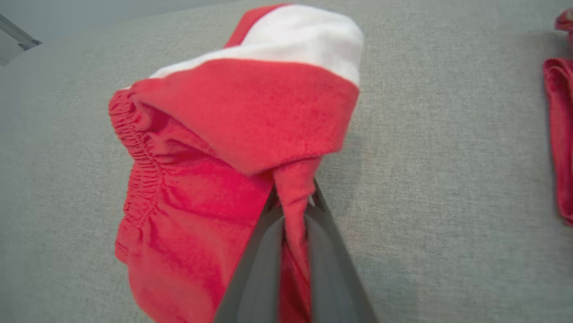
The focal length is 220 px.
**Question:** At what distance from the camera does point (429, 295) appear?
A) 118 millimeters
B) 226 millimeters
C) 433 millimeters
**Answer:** A) 118 millimeters

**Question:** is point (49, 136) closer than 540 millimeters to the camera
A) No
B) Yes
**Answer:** B) Yes

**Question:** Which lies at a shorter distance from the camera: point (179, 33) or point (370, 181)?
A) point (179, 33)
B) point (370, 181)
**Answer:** B) point (370, 181)

